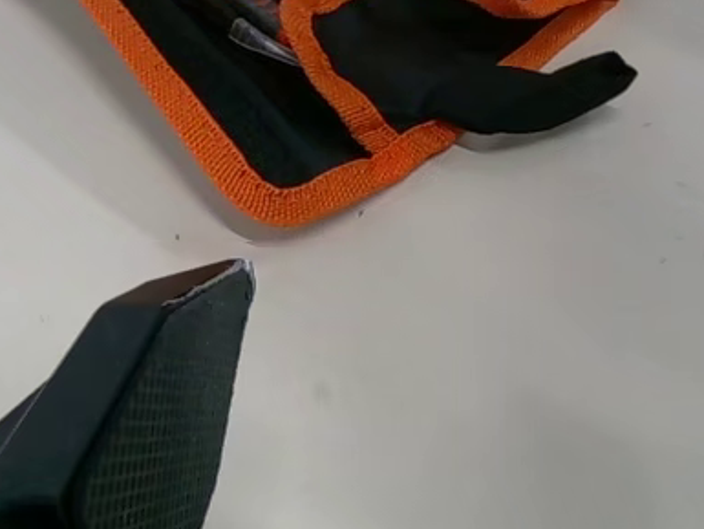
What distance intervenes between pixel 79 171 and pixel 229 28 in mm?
55

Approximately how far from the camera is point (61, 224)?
0.189m

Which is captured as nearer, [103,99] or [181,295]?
[181,295]

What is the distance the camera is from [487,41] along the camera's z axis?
20.0 cm

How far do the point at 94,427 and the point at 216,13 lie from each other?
160 mm

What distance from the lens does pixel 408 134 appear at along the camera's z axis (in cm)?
18.5

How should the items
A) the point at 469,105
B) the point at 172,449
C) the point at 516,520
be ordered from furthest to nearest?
1. the point at 469,105
2. the point at 516,520
3. the point at 172,449

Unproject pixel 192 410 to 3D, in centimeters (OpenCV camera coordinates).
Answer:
(-1.7, 1.6, 8.2)

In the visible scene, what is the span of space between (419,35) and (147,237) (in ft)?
0.300

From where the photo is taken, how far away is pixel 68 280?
0.179m

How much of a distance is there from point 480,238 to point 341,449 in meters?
0.062

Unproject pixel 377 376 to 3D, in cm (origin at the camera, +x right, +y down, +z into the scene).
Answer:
(0.6, 2.4, 16.1)

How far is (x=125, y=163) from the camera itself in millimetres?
199

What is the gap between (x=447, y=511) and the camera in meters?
0.143

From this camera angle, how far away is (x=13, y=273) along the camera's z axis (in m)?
0.181

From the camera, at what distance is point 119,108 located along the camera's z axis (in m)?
0.210

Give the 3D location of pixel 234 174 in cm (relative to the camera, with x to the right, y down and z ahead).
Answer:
(-2.7, -2.1, 17.3)

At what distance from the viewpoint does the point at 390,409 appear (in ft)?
0.512

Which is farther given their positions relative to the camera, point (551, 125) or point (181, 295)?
point (551, 125)

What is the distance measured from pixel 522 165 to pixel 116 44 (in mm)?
111

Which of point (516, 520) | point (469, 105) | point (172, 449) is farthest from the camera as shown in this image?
point (469, 105)

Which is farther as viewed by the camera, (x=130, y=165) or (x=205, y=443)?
(x=130, y=165)

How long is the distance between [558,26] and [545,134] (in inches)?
1.43
